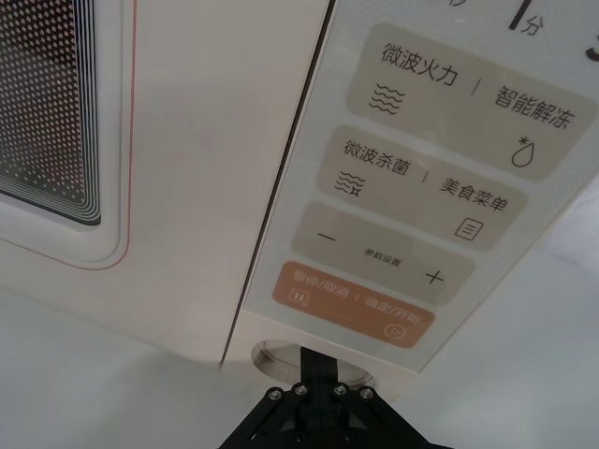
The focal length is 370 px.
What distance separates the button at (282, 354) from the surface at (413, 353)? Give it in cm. It comes to 5.8 cm.
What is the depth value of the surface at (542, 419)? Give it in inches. The depth is 9.6 in.
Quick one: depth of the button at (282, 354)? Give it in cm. That's 16.8 cm.
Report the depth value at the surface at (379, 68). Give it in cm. Somewhere near 9.3 cm.
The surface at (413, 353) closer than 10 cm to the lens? Nope.
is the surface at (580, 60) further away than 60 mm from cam Yep.
